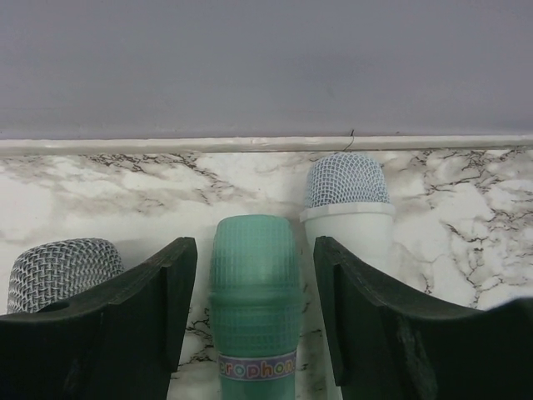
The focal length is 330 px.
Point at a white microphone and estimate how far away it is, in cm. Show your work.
Position in the image: (351, 210)
Endpoints: (305, 199), (393, 216)
Apparent size = √((393 − 305)² + (216 − 199)²) = 90 px
Real size ≈ 4.4 cm
Distance = focal length × real size ÷ apparent size = 330 × 4.4 ÷ 90 = 16.1 cm
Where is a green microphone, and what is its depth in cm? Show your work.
Position in the image: (256, 299)
Endpoints: (211, 307), (302, 307)
Apparent size = 302 − 211 = 91 px
Real size ≈ 4.1 cm
Distance = focal length × real size ÷ apparent size = 330 × 4.1 ÷ 91 = 14.9 cm
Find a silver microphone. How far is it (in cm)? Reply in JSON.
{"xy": [51, 272], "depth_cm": 12.6}
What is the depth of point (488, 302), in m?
0.208
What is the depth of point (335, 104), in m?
0.188
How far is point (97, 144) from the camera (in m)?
0.185
